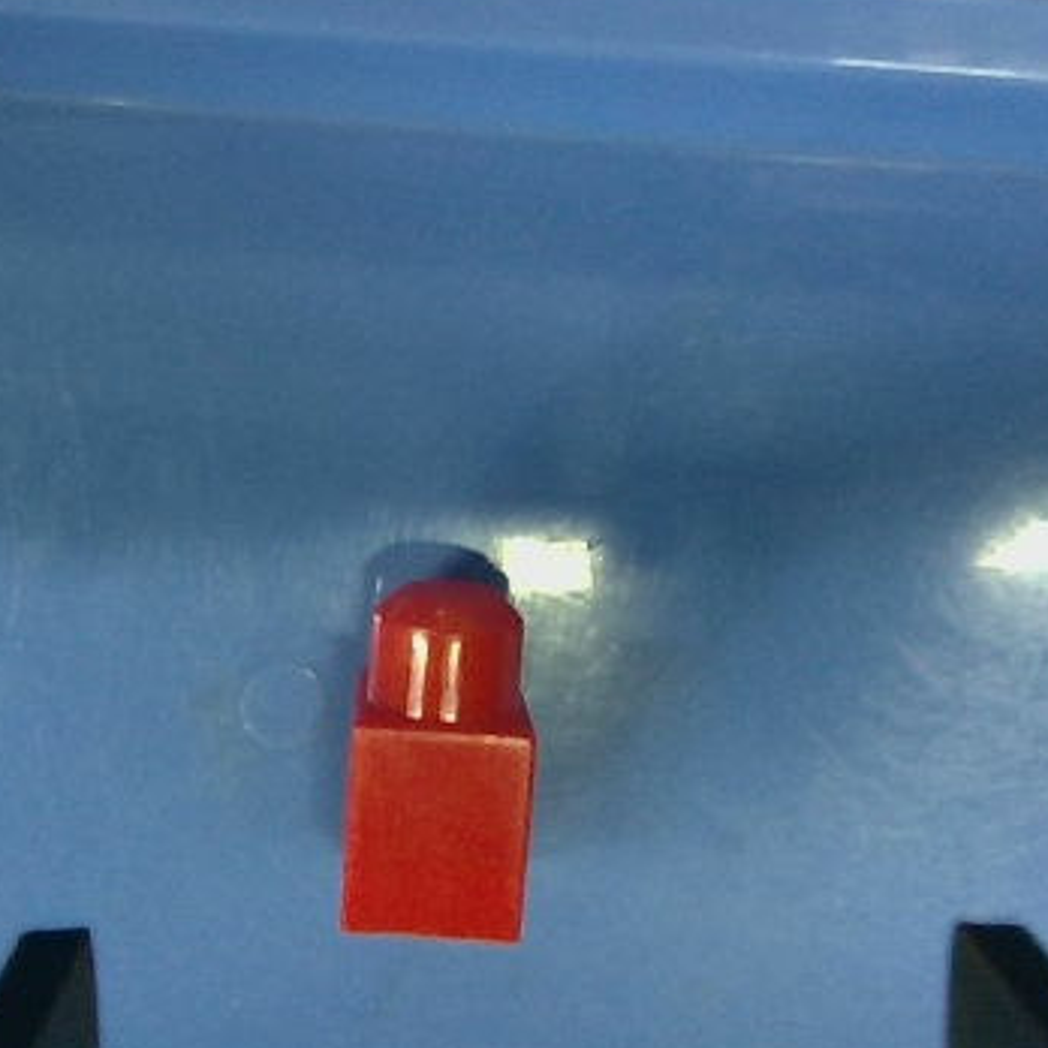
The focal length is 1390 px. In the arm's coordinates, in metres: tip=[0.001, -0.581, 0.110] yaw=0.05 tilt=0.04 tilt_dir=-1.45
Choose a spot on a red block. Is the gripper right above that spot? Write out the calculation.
Red block: at (444, 733)
Where the gripper would land: (494, 733)
Offset right in the picture: about -0.009 m
Offset up in the picture: about 0.000 m
Picture right, in the arm's axes = (cos(yaw), sin(yaw)) = (cos(0.05), sin(0.05)) = (0.999, 0.050)
Picture up, in the arm's axes = (-sin(yaw), cos(yaw)) = (-0.050, 0.999)
Move = offset right * picture right + offset up * picture up = -0.009 * (0.999, 0.050) + 0.000 * (-0.050, 0.999) = (-0.009, 0.000) m
Goal = tip + move = (0.001, -0.581) + (-0.009, 0.000) = (-0.008, -0.581) m
Length of the move = sqrt((-0.009)^2 + 0.000^2) = 0.009 m
Lined up (within 0.02 m)? 0.009 < 0.02, so yes
